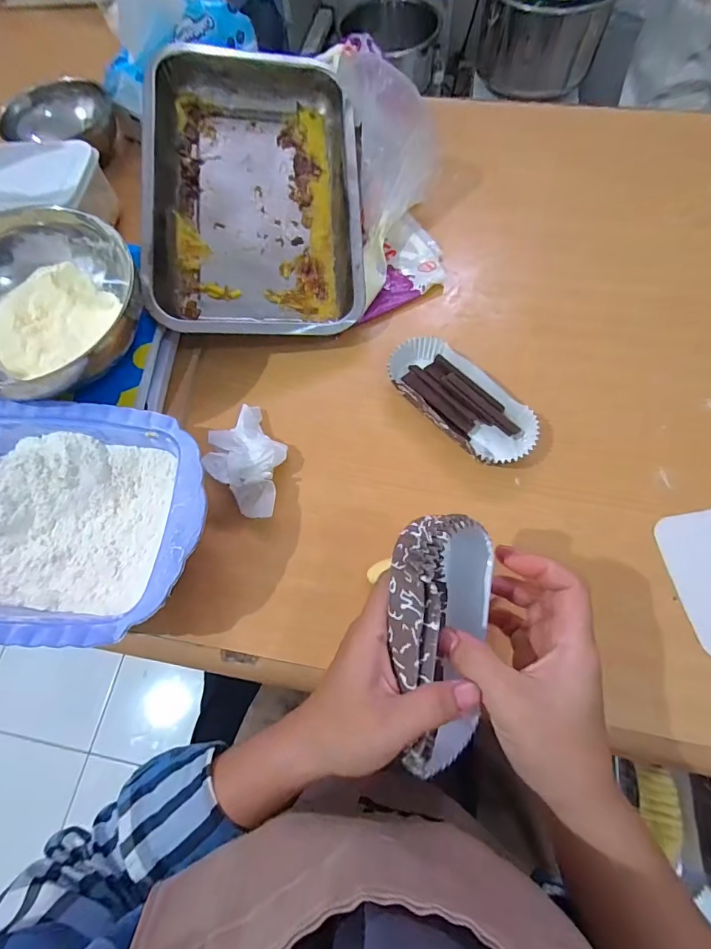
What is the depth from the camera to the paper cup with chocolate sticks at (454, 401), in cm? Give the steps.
Opposite edges: (397, 347), (530, 454)
Real span parallel to the image plane ≈ 15.6 cm
Span in pixels = sqrt((530 - 397)^2 + (454 - 347)^2) = 171 px
Focal length ≈ 440 px
Depth = focal length * real span / span in pixels = 440 * 15.6 / 171 = 40.1 cm
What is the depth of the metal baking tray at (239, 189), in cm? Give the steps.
Opposite edges: (252, 52), (252, 335)
Real span parallel to the image plane ≈ 28.6 cm
Span in pixels = 335 - 52 = 283 px
Depth = focal length * real span / span in pixels = 440 * 28.6 / 283 = 44.5 cm
